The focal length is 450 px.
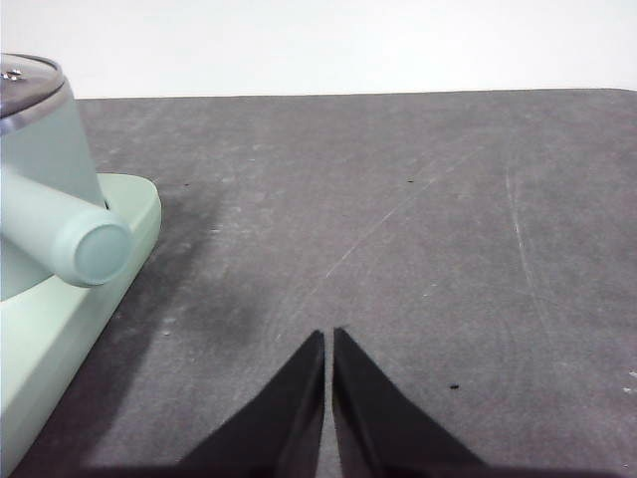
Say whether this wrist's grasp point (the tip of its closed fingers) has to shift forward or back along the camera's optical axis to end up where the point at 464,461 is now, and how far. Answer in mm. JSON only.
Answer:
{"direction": "back", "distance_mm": 56}

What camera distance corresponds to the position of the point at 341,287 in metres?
0.32

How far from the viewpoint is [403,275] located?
0.33m

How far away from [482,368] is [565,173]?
11.08 inches

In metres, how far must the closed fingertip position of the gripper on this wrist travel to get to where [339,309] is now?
0.18

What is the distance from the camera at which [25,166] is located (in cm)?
21.7

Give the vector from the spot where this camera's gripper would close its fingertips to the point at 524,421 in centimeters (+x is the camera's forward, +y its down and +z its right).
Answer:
(10.5, 6.4, 9.9)

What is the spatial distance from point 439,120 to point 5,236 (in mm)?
498

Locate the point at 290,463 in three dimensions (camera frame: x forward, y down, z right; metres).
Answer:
(0.074, 0.037, -0.006)

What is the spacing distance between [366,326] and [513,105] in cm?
47.6

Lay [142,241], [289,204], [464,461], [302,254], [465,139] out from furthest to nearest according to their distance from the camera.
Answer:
[465,139] → [289,204] → [302,254] → [142,241] → [464,461]

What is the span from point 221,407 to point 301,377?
16.5 cm

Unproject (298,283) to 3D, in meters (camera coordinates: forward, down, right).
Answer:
(0.321, 0.033, -0.020)

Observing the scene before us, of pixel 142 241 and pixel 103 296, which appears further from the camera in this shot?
pixel 142 241

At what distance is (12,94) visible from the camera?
8.63 inches

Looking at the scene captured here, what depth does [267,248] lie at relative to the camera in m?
0.36

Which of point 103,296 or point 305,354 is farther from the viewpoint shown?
point 103,296

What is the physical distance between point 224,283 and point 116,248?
0.15m

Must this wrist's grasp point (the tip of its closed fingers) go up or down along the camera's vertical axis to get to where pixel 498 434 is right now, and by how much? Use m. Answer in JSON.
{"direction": "down", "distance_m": 0.068}

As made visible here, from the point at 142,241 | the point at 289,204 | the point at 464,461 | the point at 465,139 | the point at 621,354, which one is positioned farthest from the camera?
the point at 465,139

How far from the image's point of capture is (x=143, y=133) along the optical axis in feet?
1.86

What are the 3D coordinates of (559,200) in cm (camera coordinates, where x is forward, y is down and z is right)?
(40.7, -3.3, 21.0)

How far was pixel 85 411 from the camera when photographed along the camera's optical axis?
0.24 m

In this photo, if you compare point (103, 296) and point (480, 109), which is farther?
point (480, 109)

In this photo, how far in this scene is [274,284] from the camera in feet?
1.05

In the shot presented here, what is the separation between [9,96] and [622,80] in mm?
741

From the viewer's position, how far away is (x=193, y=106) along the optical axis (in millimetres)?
653
